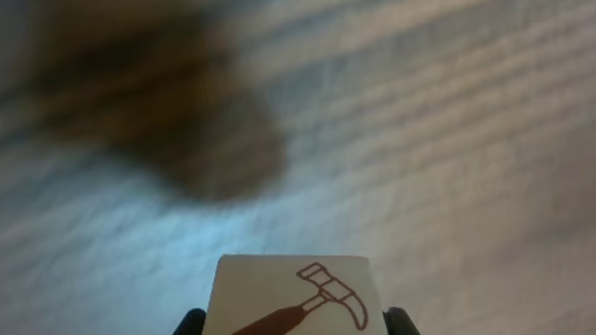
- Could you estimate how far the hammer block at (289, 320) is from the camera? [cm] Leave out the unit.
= 7.5
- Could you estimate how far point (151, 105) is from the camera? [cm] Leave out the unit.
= 10.2
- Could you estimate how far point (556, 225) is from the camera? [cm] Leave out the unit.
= 16.5
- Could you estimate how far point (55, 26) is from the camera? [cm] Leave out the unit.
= 9.0
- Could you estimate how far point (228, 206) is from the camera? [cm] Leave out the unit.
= 12.0
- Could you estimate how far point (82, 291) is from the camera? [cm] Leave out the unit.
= 11.8
